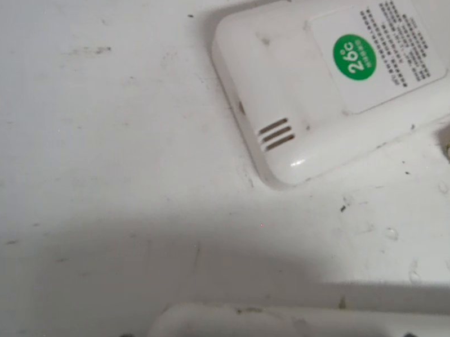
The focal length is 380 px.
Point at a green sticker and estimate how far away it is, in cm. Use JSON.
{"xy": [356, 58], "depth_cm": 12.0}
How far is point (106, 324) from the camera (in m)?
0.099
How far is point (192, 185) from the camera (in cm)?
11.3
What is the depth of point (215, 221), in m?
0.113
